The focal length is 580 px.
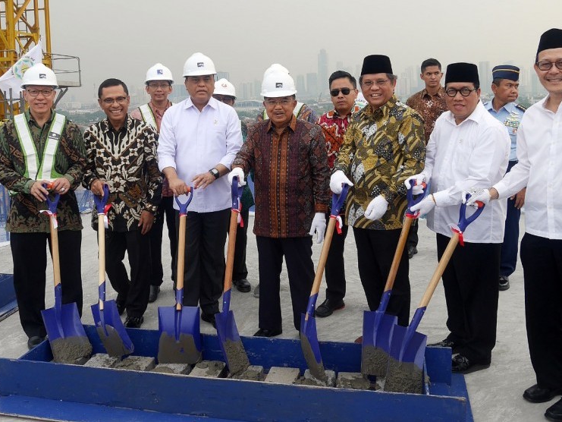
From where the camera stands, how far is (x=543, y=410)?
2.93 meters

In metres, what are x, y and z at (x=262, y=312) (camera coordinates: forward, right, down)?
(3.94, -0.12, 0.69)

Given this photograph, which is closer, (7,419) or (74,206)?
(7,419)

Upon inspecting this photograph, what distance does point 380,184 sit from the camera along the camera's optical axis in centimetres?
335

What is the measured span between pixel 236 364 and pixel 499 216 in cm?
168

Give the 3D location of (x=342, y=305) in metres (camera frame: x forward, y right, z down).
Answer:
(4.60, 0.49, 0.75)

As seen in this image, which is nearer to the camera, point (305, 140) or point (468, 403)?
point (468, 403)

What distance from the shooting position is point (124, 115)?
13.0ft

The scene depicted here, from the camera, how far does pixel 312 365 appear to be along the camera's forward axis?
309cm

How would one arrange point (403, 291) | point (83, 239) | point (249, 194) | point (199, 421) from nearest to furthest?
1. point (199, 421)
2. point (403, 291)
3. point (249, 194)
4. point (83, 239)

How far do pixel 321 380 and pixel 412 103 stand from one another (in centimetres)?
333

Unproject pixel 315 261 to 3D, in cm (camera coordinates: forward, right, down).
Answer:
(609, 36, 53)

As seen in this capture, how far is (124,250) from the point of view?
167 inches

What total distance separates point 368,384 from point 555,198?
1308 millimetres

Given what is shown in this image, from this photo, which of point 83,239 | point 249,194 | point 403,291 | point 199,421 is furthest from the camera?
point 83,239

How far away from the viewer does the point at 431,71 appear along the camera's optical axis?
5.42 meters

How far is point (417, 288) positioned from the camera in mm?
5127

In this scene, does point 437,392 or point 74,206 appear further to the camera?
point 74,206

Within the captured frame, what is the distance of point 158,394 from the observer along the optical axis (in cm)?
289

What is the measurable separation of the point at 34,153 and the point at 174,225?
1.38m

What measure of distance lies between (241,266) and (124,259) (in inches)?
63.9

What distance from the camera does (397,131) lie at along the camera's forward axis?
3324 millimetres

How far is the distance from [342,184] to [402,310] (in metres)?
0.90
